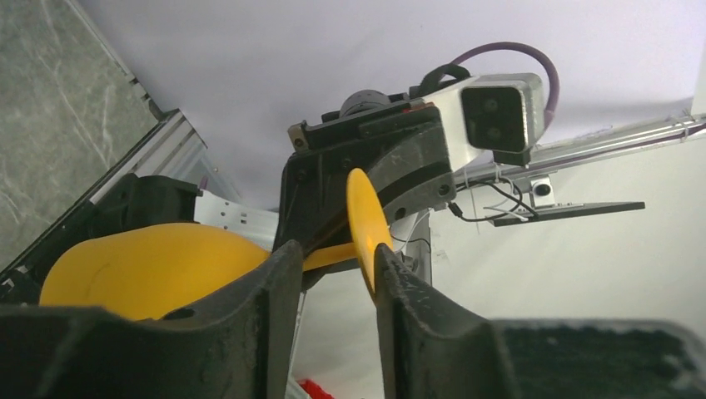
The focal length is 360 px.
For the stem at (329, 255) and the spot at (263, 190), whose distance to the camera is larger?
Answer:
The spot at (263, 190).
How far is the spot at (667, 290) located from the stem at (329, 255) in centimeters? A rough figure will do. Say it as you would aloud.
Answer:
One hundred forty-nine centimetres.
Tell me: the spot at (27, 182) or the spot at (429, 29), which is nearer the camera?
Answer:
The spot at (27, 182).
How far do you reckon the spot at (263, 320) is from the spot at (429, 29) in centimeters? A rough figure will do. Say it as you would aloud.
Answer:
Fifty-seven centimetres.
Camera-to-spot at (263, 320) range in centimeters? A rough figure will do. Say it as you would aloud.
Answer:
Nine centimetres.
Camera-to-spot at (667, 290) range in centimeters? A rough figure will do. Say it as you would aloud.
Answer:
One hundred nineteen centimetres.
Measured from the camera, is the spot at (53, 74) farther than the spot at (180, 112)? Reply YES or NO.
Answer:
NO.
